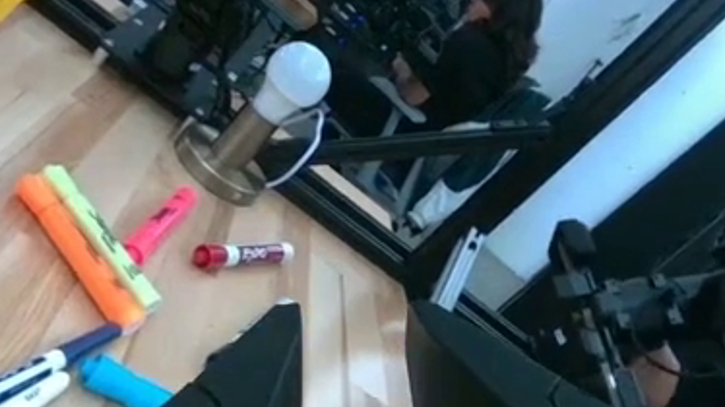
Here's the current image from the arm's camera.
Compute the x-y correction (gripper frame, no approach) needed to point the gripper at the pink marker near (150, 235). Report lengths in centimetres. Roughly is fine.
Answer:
To line the gripper up with the pink marker near (150, 235) in its own frame, it should move 12 centimetres to the left and 10 centimetres down.
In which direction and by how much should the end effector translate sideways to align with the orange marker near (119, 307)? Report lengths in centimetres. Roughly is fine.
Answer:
Roughly 12 centimetres to the left for the orange marker near (119, 307).
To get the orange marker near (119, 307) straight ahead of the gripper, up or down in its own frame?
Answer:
In gripper coordinates, the vertical direction toward the orange marker near (119, 307) is down.
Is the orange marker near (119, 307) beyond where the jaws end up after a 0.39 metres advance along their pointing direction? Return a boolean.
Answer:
False
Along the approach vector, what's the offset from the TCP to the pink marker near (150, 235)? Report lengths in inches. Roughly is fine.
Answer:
13 inches along the approach axis.
